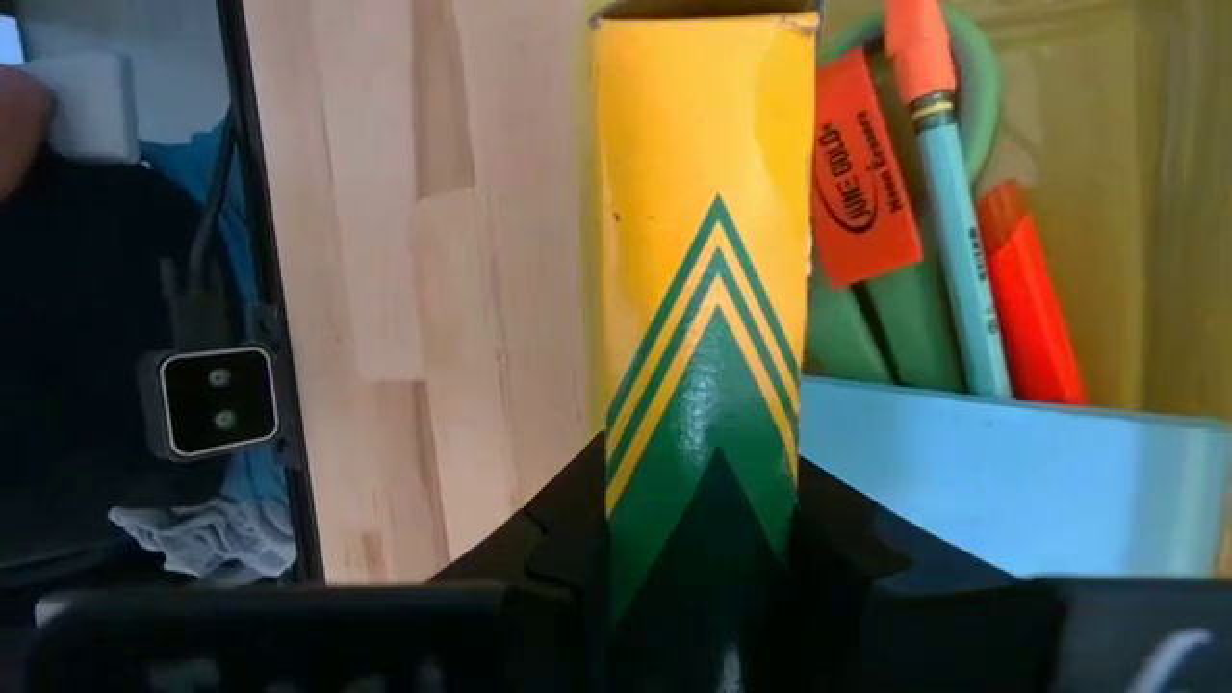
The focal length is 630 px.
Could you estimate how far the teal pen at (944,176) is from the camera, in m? 0.125m
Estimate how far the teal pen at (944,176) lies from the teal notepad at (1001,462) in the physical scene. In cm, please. 6.1cm
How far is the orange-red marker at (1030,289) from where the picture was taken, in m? 0.125m
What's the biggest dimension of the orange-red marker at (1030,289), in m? 0.045m
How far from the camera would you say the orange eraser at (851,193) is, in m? 0.133m
